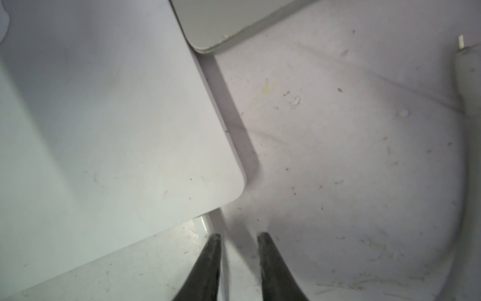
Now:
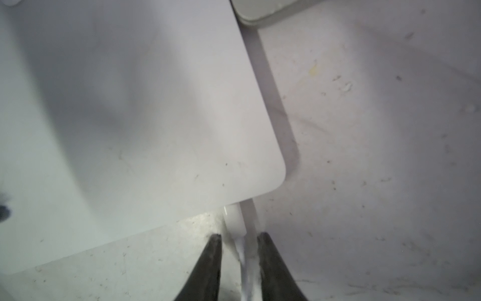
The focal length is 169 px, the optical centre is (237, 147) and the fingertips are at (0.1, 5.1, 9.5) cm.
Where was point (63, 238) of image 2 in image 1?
[46, 260]
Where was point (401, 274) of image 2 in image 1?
[363, 270]
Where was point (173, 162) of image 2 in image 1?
[143, 181]
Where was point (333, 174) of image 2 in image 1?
[292, 180]
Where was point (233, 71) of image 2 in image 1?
[192, 95]
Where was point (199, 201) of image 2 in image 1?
[170, 215]
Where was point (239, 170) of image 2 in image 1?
[202, 184]
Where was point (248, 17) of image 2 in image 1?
[201, 48]
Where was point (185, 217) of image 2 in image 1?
[160, 230]
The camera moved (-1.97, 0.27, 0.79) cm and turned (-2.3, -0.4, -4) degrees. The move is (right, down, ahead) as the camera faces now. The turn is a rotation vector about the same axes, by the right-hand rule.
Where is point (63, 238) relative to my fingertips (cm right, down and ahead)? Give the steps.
Same point in image 1: (46, 260)
Lens distortion: small
Without the rotation = (46, 260) rotated by (2.3, 0.4, 4) degrees = (46, 237)
Shift in x = 46 - 63 = -17 px
Pixels from centre = 46 - 237 = -191 px
Depth = (focal length * move right - pixels from centre * move ahead) / shift = (169 * (-1.97) - (-191) * 0.79) / (-17) = (-332.93 - (-150.89)) / (-17) = -182.04 / (-17) = 10.7 cm
Right of the camera ~ -11.1 cm
Down from the camera ~ 5.4 cm
From the fingertips = (right, down, depth) - fingertips = (-11.1, 5.4, 10.7) - (0.1, 5.1, 9.5) = (-11.2, 0.3, 1.2) cm
Is that point where the fingertips would close? no
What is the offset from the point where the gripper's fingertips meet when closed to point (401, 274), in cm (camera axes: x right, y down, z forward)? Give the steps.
Same point in image 1: (363, 270)
Lens distortion: small
Without the rotation = (363, 270) rotated by (2.3, 0.4, 4) degrees = (353, 269)
Shift in x = 353 - 401 = -48 px
Pixels from centre = 353 - 237 = 116 px
Depth = (focal length * move right - pixels from centre * move ahead) / shift = (169 * (-1.97) - 116 * 0.79) / (-48) = (-332.93 - 91.64) / (-48) = -424.57 / (-48) = 8.8 cm
Right of the camera ~ 8.6 cm
Down from the camera ~ 6.2 cm
From the fingertips = (right, down, depth) - fingertips = (8.6, 6.2, 8.8) - (0.1, 5.1, 9.5) = (8.5, 1.1, -0.7) cm
Is that point where the fingertips would close? no
